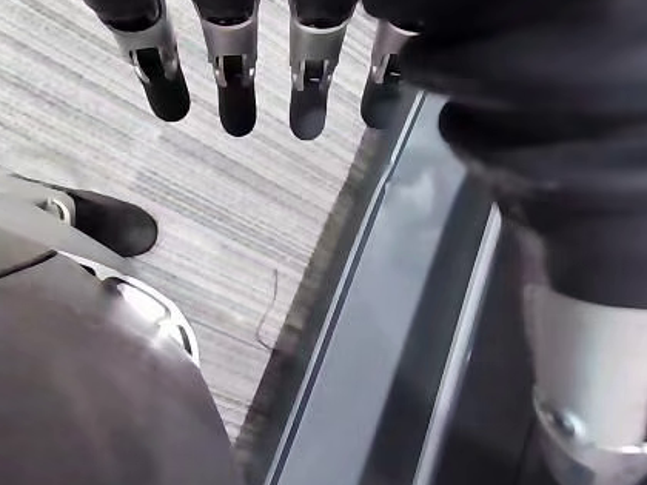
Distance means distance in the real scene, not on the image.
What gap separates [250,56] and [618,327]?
12.6 centimetres

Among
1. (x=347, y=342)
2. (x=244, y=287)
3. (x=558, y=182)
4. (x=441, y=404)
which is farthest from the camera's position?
(x=244, y=287)

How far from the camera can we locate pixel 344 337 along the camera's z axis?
0.541 m

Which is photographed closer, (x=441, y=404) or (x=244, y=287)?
(x=441, y=404)

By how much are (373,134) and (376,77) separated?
0.598 m

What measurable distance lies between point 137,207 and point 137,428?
1.664 feet

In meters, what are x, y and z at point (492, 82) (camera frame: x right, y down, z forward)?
(0.022, -0.021, 0.063)

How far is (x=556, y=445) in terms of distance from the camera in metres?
0.099

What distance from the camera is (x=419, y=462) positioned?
0.571 meters

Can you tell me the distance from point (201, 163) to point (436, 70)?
0.581 metres

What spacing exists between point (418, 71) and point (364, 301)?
1.609 feet

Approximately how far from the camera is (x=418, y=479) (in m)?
0.568

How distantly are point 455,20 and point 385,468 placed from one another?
1.878ft

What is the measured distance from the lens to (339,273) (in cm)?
56.4

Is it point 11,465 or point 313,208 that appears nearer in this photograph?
point 11,465

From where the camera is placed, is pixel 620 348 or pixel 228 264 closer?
pixel 620 348

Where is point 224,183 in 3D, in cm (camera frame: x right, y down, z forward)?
(-13.6, -7.9, 63.0)

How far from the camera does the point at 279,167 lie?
66.4 centimetres

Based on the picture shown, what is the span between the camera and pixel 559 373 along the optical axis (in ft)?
0.294

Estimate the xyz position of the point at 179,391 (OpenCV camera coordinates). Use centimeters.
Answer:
(-4.5, 4.6, 14.2)

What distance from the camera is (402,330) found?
1.876 ft

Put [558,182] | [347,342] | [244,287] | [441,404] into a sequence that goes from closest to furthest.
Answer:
[558,182], [347,342], [441,404], [244,287]

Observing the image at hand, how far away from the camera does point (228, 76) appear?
0.157 m
